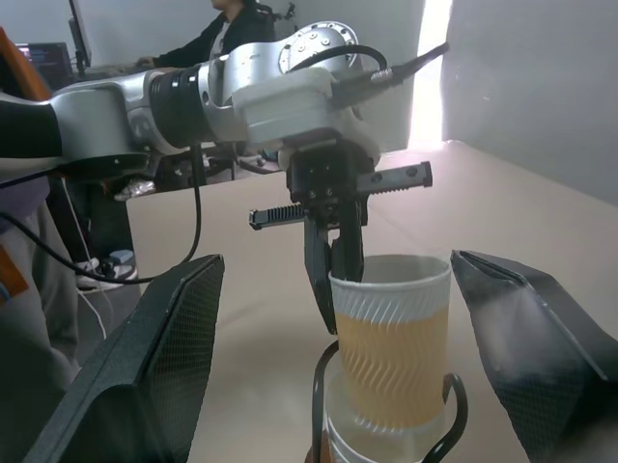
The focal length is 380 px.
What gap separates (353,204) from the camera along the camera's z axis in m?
0.237

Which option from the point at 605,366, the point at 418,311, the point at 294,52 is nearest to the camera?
the point at 605,366

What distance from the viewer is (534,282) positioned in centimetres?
7.3

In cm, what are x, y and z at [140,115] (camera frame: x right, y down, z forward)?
(-12.2, -8.6, 28.6)

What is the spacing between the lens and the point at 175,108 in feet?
0.923

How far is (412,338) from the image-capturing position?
184 mm

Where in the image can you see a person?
(232,29)

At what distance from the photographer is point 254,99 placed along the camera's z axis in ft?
0.654

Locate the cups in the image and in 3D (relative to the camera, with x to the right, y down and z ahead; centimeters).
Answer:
[393,337], at (4.4, 5.2, 18.4)

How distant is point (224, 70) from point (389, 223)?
40.3 centimetres

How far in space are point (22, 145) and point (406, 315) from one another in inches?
10.73

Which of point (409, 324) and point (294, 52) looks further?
point (294, 52)

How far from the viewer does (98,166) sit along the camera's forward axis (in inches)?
11.23

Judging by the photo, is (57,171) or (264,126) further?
(57,171)

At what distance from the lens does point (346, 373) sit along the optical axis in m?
0.211

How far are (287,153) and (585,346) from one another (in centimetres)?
19.2

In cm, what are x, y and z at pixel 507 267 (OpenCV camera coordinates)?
(4.4, 0.8, 8.1)

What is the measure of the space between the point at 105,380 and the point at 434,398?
0.598 feet

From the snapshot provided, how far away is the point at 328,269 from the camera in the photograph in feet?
0.807
